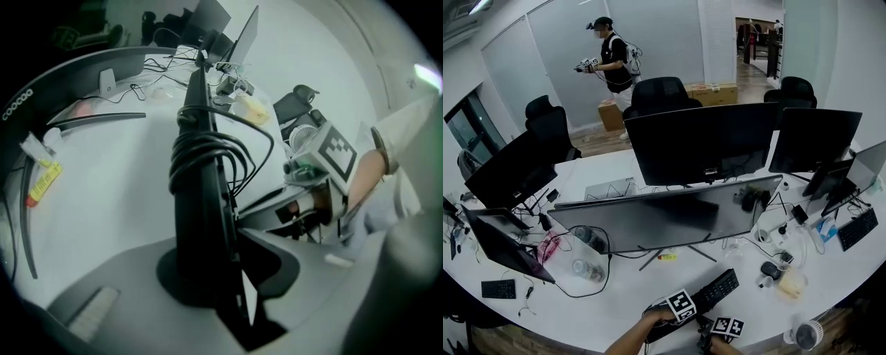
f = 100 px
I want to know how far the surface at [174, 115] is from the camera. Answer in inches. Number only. 7.7
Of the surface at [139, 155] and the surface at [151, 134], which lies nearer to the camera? surface at [139, 155]
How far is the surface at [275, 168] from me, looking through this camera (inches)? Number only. 11.9
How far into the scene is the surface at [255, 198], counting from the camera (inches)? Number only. 8.2
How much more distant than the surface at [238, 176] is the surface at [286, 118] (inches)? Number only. 20.7
